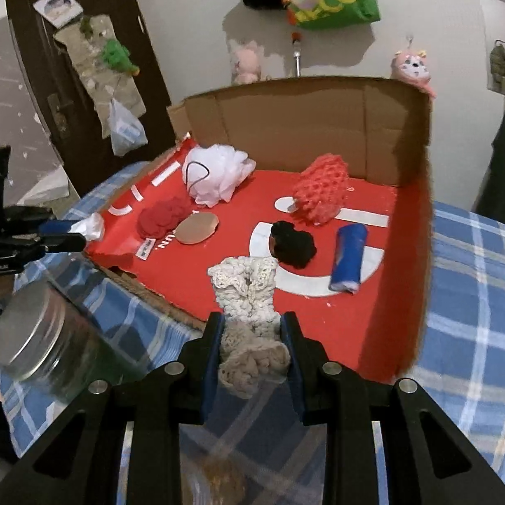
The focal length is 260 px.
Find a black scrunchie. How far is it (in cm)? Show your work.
Pixel: (294, 249)
Endpoints: (270, 234), (312, 257)
Apparent span = sqrt((312 - 270)^2 + (257 - 234)^2) = 48 px
Actual span ≈ 4.3 cm
Distance = focal length * actual span / apparent span = 260 * 4.3 / 48 = 23.3 cm
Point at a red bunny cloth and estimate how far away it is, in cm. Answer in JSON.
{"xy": [320, 191], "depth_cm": 24.3}
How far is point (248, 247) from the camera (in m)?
0.263
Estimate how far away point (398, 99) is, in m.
0.204
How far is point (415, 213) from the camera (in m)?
0.208
